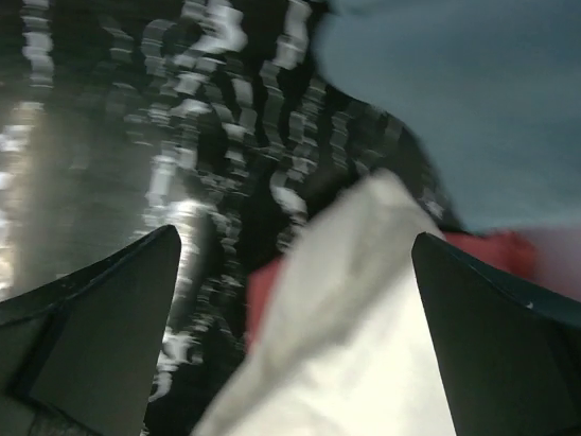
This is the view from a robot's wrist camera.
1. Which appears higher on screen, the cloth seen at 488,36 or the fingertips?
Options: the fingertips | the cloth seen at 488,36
the cloth seen at 488,36
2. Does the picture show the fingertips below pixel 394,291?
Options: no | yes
no
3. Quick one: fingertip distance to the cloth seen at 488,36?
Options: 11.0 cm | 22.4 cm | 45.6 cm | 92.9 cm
11.0 cm
